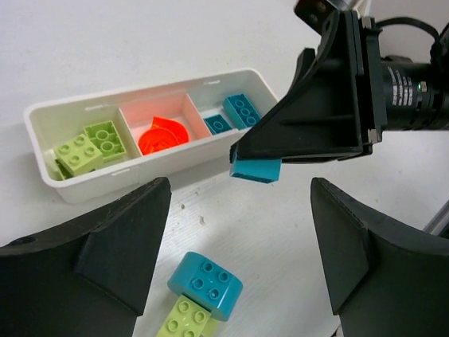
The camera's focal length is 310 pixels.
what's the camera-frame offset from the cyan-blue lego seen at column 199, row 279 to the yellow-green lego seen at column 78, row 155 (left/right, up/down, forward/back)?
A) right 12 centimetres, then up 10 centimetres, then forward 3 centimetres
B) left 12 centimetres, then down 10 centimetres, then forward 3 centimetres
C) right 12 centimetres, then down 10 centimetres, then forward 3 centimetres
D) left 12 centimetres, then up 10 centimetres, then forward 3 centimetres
D)
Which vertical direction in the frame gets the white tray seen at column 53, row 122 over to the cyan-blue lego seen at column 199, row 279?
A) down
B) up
A)
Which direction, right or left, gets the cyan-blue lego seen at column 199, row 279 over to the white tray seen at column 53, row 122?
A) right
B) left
B)
